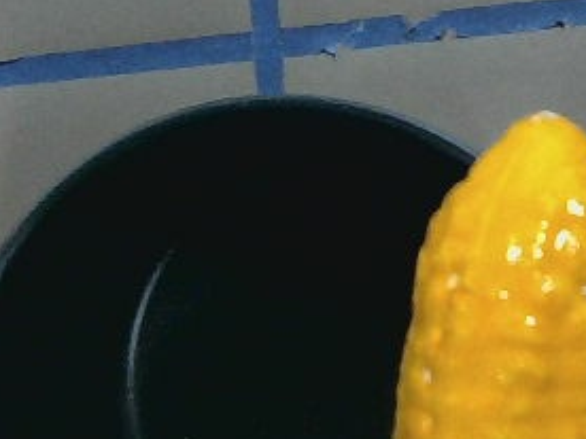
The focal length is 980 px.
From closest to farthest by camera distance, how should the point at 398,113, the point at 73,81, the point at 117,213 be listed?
1. the point at 117,213
2. the point at 398,113
3. the point at 73,81

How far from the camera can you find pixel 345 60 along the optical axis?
0.33 metres

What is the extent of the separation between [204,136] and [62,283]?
6.4 centimetres

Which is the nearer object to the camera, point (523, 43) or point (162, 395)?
point (523, 43)

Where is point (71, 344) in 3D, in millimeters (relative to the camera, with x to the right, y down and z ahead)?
(-66, 37, 316)

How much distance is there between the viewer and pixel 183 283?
0.34m

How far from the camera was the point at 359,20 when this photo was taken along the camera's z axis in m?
0.33

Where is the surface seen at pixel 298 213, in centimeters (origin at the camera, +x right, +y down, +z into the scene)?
(0.2, -0.2, 32.7)

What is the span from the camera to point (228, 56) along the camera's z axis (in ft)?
1.13

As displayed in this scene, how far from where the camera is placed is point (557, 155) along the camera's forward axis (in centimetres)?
15.5

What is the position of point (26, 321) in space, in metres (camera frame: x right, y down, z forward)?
(-0.073, 0.028, 0.293)

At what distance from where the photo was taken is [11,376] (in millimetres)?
293

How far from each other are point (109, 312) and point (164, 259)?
0.02m

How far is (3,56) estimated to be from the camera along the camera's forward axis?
1.196 ft

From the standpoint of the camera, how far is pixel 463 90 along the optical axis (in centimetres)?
32.1

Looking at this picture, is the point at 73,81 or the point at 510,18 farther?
the point at 73,81

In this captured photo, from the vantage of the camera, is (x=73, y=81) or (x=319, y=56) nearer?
(x=319, y=56)

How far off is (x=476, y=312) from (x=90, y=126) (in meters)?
0.23

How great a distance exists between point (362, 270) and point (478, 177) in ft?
0.54

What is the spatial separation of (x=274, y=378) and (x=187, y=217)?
61 mm

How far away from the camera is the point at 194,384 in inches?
13.53

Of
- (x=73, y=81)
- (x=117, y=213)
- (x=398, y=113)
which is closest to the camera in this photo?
(x=117, y=213)

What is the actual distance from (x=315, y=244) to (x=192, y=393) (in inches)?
2.57
